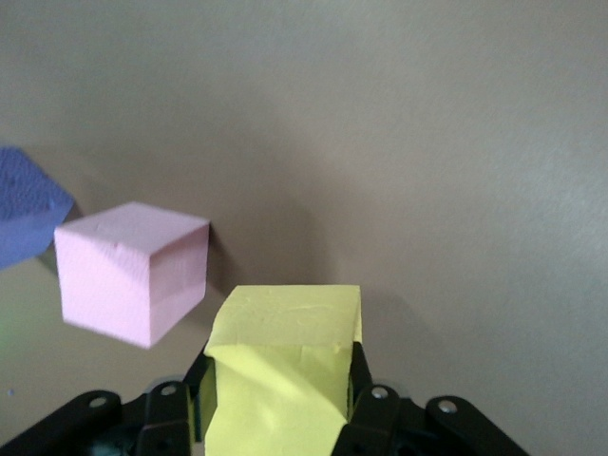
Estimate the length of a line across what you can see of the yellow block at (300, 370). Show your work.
Actual size ≈ 4.9 cm
Endpoints: (216, 370), (349, 370)
Size in the image = 349 − 216 = 133 px
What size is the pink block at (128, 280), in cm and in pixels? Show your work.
Actual size ≈ 9.0 cm
Endpoints: (125, 341), (133, 202)
Size in the image = √((133 − 125)² + (341 − 202)²) = 139 px
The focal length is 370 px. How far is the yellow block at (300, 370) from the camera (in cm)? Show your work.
Distance from the camera = focal length × actual size ÷ size in the image = 370 × 4.9 ÷ 133 = 13.6 cm
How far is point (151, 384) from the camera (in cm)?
30.9
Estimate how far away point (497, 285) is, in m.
0.212
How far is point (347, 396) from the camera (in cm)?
13.4
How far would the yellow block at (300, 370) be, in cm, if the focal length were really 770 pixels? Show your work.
Distance from the camera = focal length × actual size ÷ size in the image = 770 × 4.9 ÷ 133 = 28.4 cm
